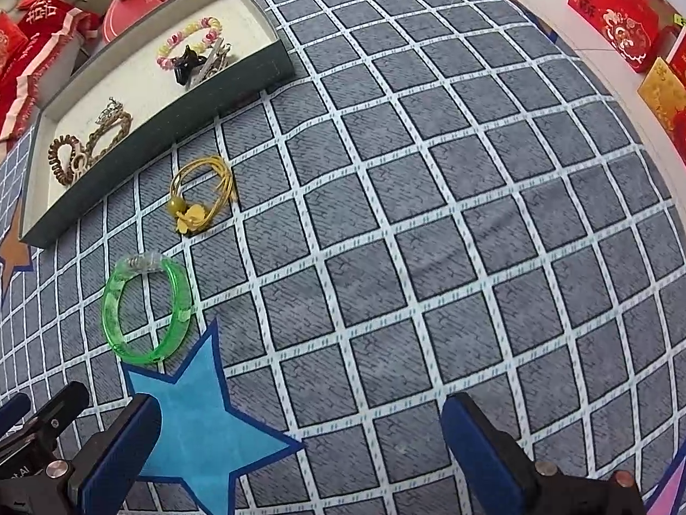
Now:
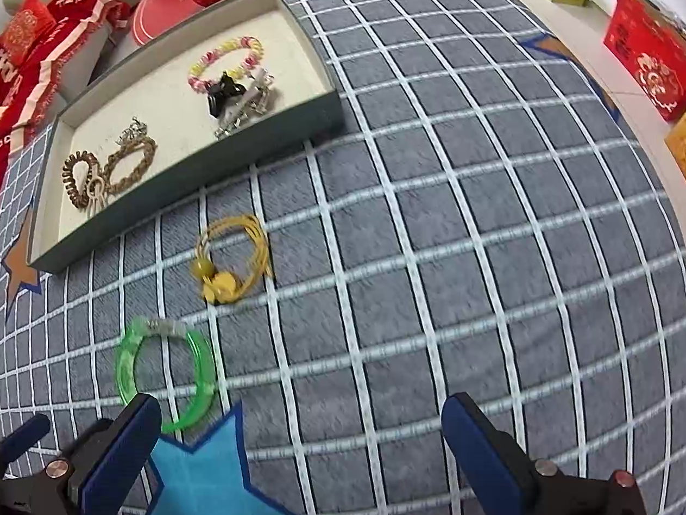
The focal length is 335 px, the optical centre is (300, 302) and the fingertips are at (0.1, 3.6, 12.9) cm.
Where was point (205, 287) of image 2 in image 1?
[179, 221]
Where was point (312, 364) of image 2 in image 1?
[277, 270]
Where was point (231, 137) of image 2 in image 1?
[193, 91]
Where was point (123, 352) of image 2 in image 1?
[107, 297]
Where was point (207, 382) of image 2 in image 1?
[184, 308]
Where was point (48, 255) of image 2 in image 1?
[38, 225]
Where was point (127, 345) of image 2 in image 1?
[111, 290]
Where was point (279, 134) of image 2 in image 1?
[236, 86]
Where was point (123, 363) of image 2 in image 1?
[107, 308]
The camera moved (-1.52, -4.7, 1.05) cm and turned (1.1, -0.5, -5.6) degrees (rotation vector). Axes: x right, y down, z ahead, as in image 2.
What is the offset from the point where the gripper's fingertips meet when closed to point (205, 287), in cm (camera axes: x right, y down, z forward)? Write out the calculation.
In image 1: (179, 221)
Lens distortion: too large to triangulate
Estimated depth ≈ 19.5 cm
Right of the camera ≈ -5.7 cm
Down from the camera ≈ -0.9 cm
From the fingertips = (right, down, depth) − fingertips = (-5.7, -0.9, 19.5) − (0.1, 3.6, 12.9) = (-5.8, -4.5, 6.6) cm
Is that point where the fingertips would close? no
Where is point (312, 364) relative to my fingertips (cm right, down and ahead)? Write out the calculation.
In image 1: (277, 270)
Lens distortion: small
Corrected for the turn = (277, 270) rotated by (-1.1, 0.5, 5.6) degrees = (283, 275)
Parallax in y = 275 − 364 = -89 px
Pixels from centre = 275 − 302 = -27 px
Depth = (focal length × move down − pixels from centre × move ahead) ÷ parallax = (335 × (-4.7) − (-27) × 1.05) ÷ (-89) = (-1574.5 − (-28.35)) ÷ (-89) = -1546.15 ÷ (-89) = 17.4 cm
Right of the camera = (x − centre x) × depth ÷ focal length = (312 − 300) × 17.4 ÷ 335 = 0.6 cm
Down from the camera = (y − centre y) × depth ÷ focal length = (364 − 302) × 17.4 ÷ 335 = 3.2 cm
From the fingertips = (right, down, depth) − fingertips = (0.6, 3.2, 17.4) − (0.1, 3.6, 12.9) = (0.5, -0.4, 4.5) cm
Is that point where the fingertips would close? no
